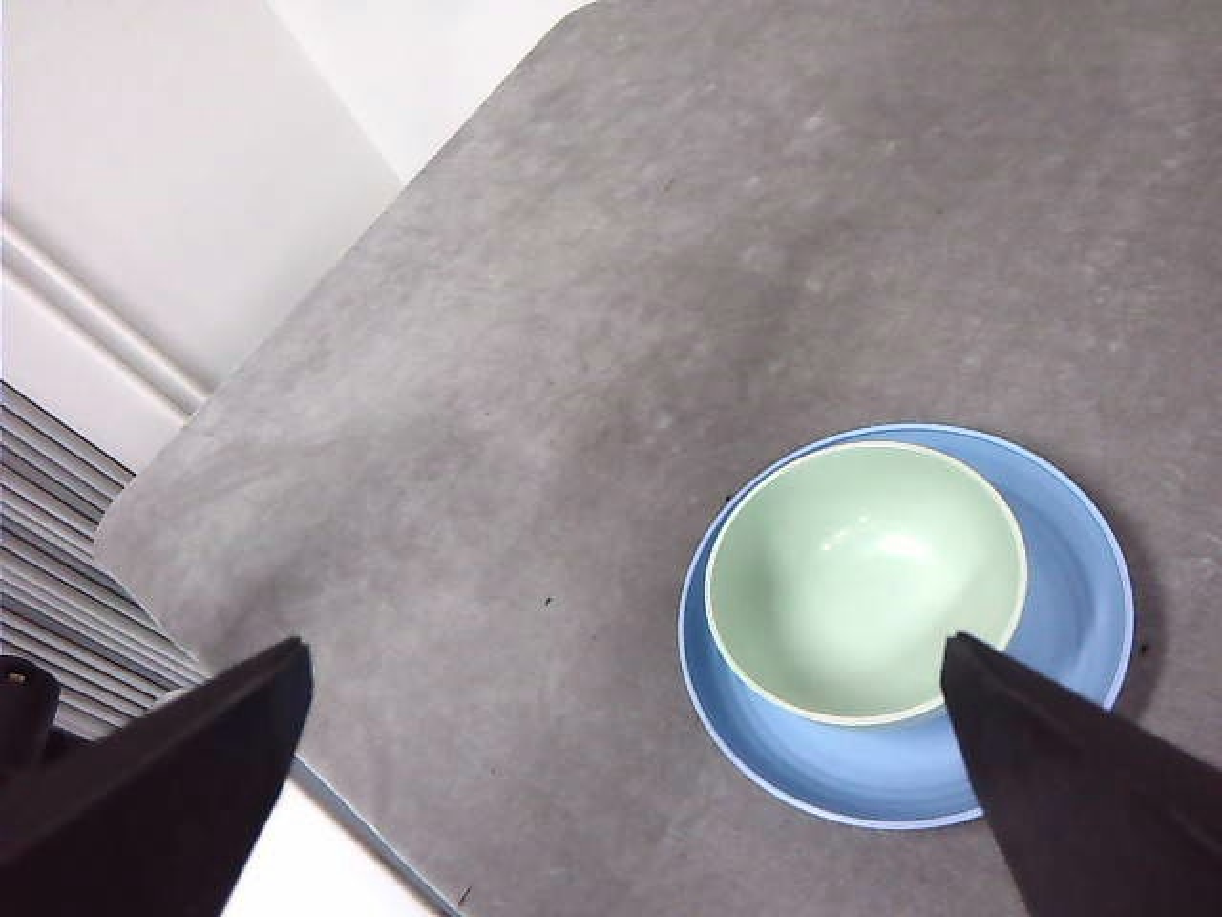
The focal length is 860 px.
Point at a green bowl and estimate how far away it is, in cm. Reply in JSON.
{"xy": [875, 549], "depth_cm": 43.1}
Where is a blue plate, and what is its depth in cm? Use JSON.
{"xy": [898, 774], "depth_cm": 36.8}
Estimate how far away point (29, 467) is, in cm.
122.6
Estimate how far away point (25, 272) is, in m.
1.18
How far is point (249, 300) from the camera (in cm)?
137.5
